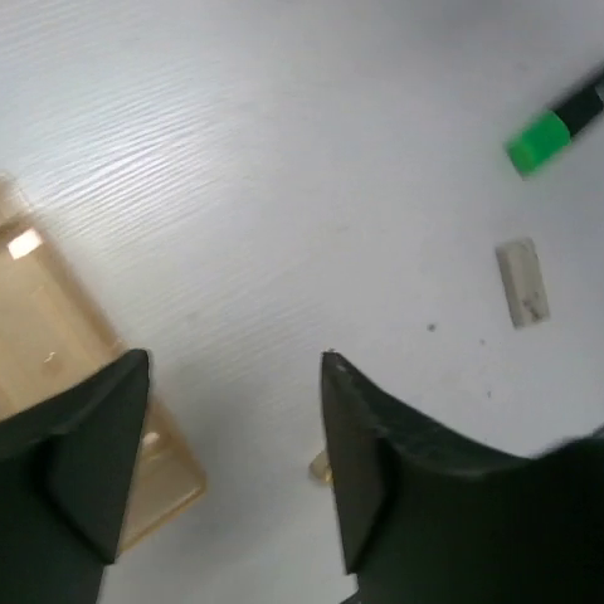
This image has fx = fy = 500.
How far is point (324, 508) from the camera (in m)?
0.300
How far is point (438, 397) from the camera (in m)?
0.313
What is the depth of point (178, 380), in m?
0.275
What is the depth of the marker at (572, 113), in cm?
32.4
